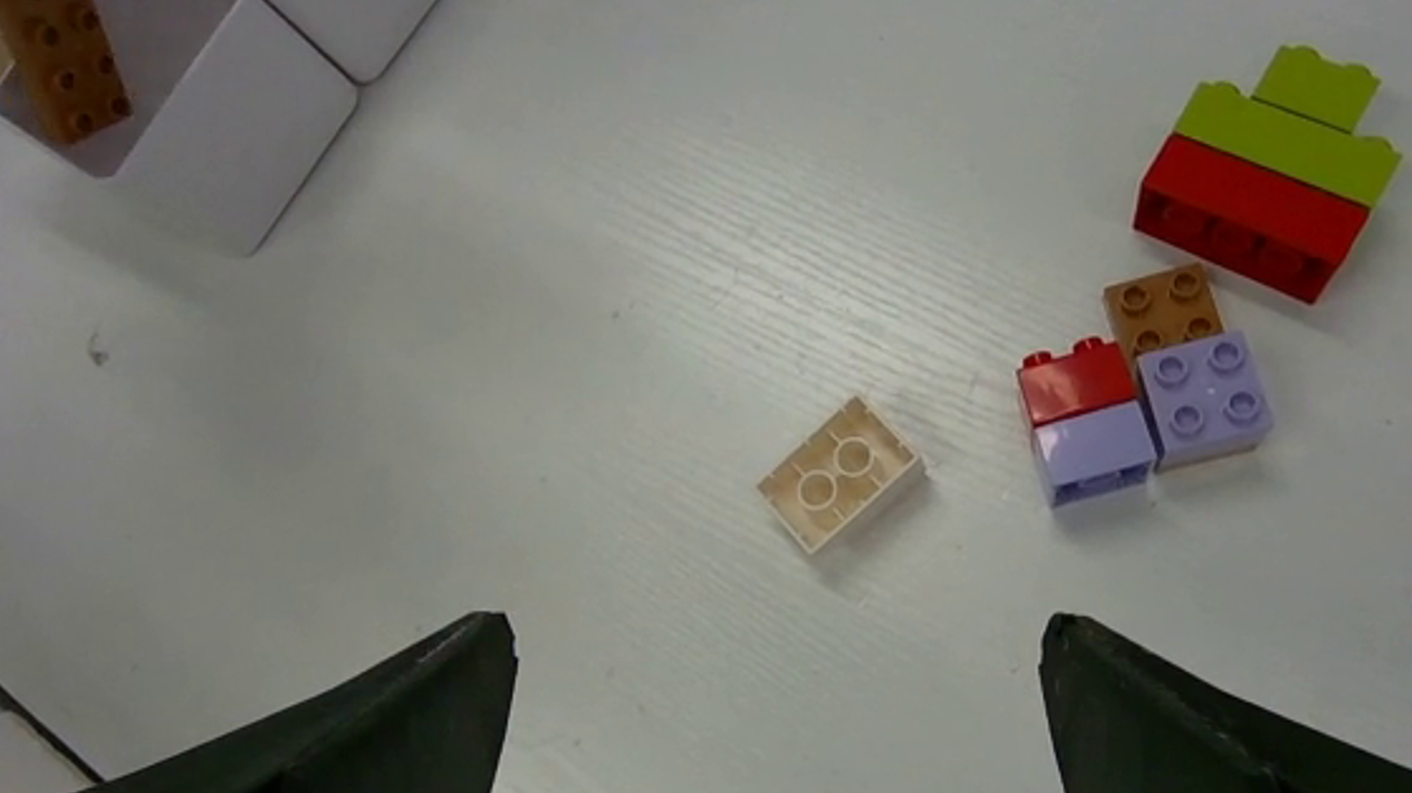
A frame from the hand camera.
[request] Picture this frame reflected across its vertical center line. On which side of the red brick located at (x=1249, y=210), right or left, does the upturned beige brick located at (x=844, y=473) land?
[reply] Right
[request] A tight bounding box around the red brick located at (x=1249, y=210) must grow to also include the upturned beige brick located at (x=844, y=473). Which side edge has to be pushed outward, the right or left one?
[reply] Left
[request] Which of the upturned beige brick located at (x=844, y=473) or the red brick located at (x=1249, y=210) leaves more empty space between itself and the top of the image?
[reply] The upturned beige brick
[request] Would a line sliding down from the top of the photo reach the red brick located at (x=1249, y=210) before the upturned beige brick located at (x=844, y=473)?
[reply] Yes
